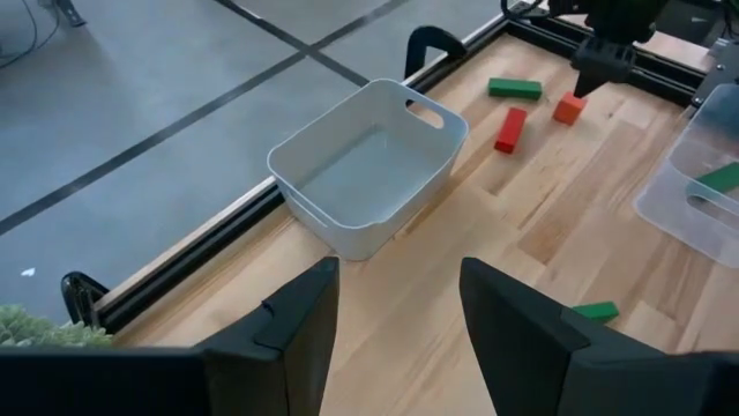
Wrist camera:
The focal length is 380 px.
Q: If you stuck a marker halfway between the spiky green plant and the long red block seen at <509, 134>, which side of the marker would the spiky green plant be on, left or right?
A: left
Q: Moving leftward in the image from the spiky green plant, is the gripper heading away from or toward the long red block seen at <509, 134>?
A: away from
